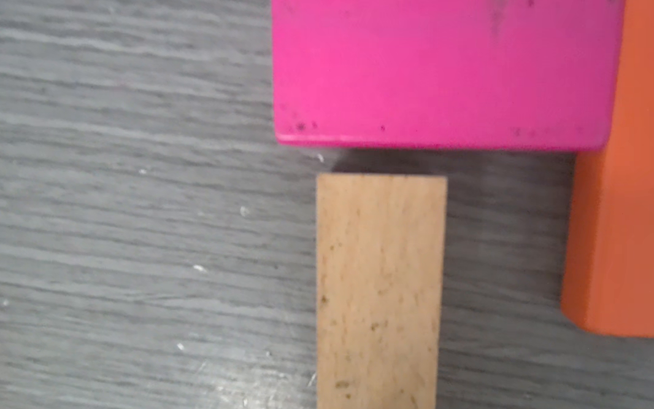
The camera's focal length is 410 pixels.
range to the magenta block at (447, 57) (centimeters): 7
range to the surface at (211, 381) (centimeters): 10
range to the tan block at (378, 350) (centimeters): 7
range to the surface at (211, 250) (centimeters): 10
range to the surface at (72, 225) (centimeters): 11
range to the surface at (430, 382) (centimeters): 7
